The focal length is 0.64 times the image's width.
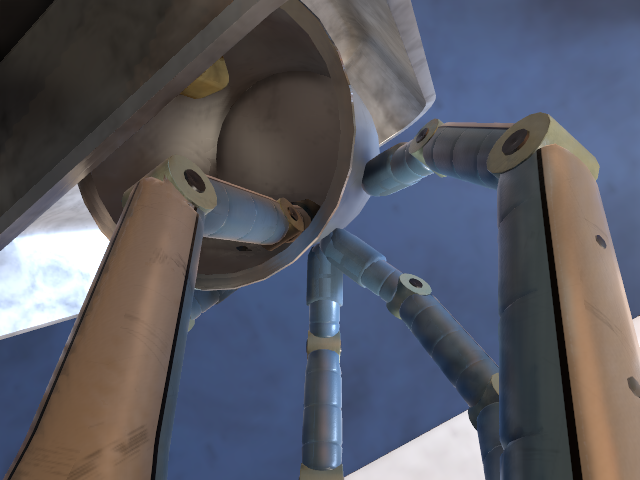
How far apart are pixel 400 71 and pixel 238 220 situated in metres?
0.159

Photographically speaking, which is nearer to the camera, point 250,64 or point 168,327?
point 168,327

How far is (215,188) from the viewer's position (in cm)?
9.4

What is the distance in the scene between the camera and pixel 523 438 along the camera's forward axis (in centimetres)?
4.3

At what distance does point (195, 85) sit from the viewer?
12.6 cm

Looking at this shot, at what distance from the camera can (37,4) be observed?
13.0 centimetres

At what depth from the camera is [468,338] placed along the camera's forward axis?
0.129 m

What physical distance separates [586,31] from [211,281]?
950mm

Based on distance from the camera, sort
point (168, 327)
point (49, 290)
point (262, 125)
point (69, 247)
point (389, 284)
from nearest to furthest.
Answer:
point (168, 327) → point (389, 284) → point (262, 125) → point (49, 290) → point (69, 247)

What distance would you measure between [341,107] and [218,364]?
30.88 inches

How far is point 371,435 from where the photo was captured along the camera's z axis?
0.781 m

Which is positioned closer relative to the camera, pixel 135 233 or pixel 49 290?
pixel 135 233

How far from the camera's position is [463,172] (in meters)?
0.097

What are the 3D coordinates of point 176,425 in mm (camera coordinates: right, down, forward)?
(-281, 363, 815)

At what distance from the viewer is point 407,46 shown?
151 mm

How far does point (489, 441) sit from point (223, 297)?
10.4 centimetres

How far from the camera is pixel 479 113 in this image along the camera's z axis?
0.800 metres

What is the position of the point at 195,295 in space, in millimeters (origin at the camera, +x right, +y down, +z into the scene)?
(-47, 21, 156)

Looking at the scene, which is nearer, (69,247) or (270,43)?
(270,43)

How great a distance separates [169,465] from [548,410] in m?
0.932

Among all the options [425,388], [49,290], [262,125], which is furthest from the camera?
[425,388]

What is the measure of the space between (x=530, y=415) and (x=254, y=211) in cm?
7.9

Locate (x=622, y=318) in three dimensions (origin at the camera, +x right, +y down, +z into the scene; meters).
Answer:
(0.037, 0.009, 0.050)
